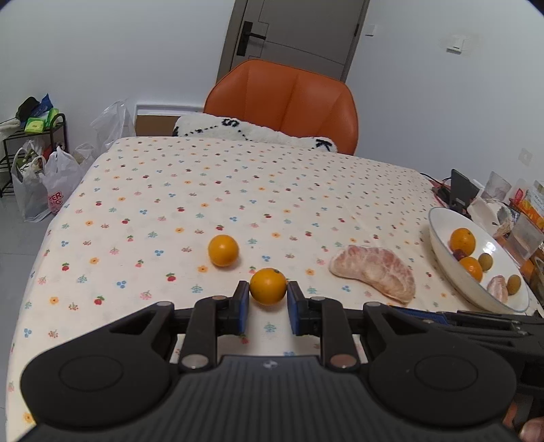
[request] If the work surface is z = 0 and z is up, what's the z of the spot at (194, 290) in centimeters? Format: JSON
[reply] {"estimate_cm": 0.0}
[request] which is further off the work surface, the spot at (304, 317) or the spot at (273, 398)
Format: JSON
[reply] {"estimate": "spot at (273, 398)"}
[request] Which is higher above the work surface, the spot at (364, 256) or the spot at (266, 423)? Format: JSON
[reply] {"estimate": "spot at (266, 423)"}
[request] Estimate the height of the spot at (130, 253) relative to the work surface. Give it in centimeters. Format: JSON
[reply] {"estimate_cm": 0.0}
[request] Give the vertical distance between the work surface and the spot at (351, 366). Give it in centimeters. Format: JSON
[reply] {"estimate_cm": 9.0}
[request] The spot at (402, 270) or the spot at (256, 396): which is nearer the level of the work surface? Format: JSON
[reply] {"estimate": "spot at (402, 270)"}
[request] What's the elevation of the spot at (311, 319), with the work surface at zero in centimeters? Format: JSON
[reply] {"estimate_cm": 6.1}
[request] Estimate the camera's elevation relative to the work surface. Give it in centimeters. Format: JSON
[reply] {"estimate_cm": 14.8}
